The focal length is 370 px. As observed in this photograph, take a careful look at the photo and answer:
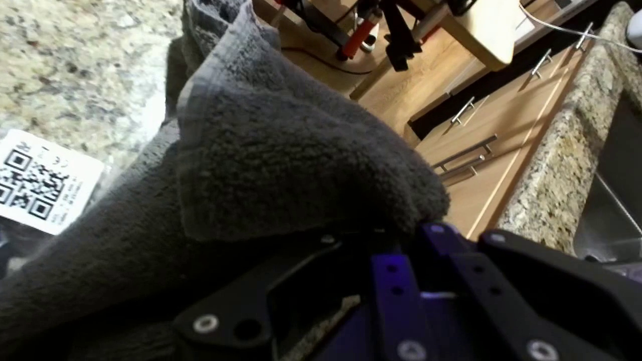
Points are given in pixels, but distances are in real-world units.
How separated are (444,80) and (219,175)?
1726mm

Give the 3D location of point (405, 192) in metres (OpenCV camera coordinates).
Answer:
(0.028, 0.004, 0.125)

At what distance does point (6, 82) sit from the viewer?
0.245 meters

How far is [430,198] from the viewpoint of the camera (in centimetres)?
13.8

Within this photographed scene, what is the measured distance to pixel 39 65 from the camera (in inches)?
10.17

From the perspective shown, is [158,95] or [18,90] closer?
[18,90]

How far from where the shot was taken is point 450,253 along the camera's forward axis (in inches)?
4.30

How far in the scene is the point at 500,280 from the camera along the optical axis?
94mm

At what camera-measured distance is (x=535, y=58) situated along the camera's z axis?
1109mm

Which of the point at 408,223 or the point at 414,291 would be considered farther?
the point at 408,223

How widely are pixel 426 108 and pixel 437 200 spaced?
1415 mm

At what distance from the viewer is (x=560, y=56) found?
3.268ft

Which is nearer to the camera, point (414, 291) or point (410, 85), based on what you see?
point (414, 291)

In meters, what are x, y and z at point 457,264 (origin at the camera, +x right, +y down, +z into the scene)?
(0.036, 0.023, 0.100)

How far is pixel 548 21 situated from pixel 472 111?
317mm

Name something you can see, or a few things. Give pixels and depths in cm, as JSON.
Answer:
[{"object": "grey towel", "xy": [301, 165], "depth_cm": 11.5}, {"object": "QR-code label", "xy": [42, 178], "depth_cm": 21.8}]

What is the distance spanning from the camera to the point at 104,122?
265 mm

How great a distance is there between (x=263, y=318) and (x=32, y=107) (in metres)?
0.255
